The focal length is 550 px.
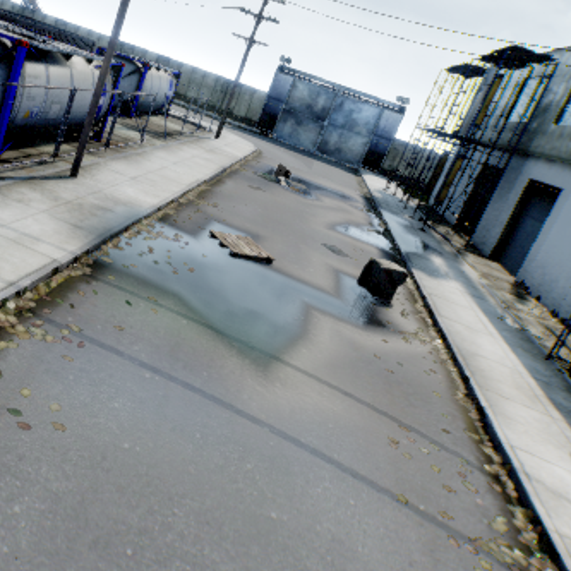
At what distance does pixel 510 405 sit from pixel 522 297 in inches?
438

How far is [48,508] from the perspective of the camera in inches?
196

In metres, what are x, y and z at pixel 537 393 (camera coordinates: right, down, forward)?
(4.89, 2.01, 12.73)

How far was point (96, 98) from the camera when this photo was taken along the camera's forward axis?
42.0 feet

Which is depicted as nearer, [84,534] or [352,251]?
[84,534]

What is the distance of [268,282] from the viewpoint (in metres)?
12.9

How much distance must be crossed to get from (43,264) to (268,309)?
15.2ft

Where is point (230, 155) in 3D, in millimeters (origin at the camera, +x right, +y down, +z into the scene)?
(-2907, -6881, 28007)

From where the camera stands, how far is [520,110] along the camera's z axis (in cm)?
3037

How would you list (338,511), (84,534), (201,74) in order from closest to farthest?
(84,534)
(338,511)
(201,74)

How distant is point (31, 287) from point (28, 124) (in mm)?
7633

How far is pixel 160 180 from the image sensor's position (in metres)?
17.0

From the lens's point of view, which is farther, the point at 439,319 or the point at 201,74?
the point at 201,74

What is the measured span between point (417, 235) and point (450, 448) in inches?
689

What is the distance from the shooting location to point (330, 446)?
7951mm

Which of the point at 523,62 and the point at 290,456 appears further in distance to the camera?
the point at 523,62

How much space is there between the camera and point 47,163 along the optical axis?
1379 centimetres

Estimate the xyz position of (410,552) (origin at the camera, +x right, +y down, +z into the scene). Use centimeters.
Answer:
(124, 279, 681)

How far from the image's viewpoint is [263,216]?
18.8 meters

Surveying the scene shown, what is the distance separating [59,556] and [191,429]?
95.0 inches

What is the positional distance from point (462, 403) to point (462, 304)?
662 cm

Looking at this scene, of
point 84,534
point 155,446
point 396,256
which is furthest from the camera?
point 396,256

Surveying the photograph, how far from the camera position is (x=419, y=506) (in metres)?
7.66
